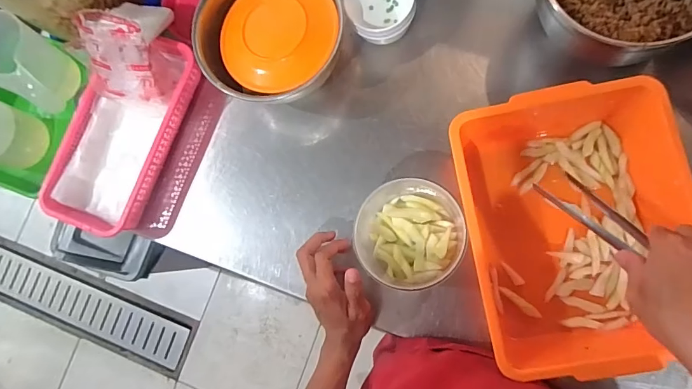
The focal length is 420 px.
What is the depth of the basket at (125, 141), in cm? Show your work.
Edge pixels: (161, 37), (84, 230)
Real span ≈ 29.5 cm
Span in the image = √((161 − 84)² + (230 − 37)²) = 208 px
Depth = focal length × real span / span in the image = 420 × 29.5 / 208 = 59.6 cm
